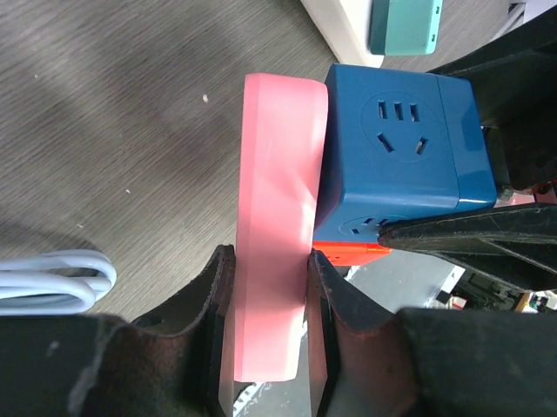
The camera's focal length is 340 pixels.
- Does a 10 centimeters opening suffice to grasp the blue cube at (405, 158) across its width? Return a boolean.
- True
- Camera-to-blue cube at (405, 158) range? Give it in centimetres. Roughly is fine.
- 12 centimeters.
